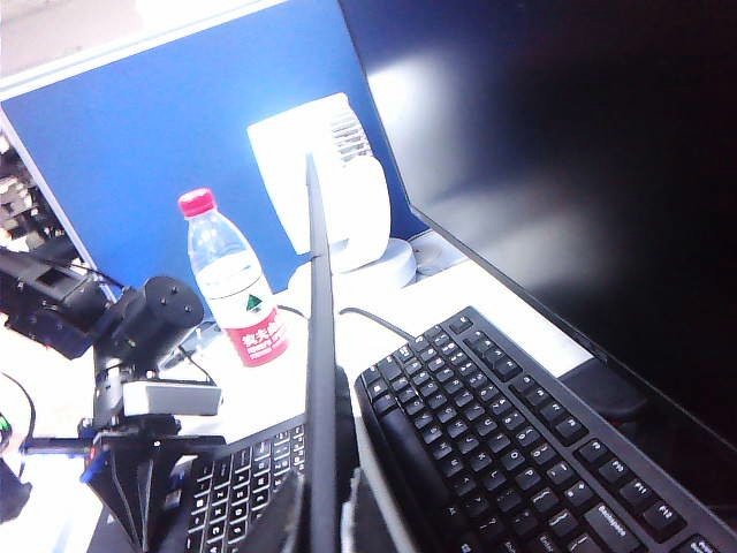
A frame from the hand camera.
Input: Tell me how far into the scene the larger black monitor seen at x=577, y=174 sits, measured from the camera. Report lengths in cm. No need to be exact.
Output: Around 21 cm.
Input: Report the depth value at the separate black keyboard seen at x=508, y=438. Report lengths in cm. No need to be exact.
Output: Looks like 36 cm.
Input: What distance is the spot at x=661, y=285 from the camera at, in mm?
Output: Roughly 184 mm from the viewpoint.
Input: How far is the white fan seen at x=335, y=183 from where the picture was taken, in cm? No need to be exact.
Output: About 69 cm.
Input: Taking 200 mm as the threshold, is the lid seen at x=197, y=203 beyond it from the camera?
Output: Yes.
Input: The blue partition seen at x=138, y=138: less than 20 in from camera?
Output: No.
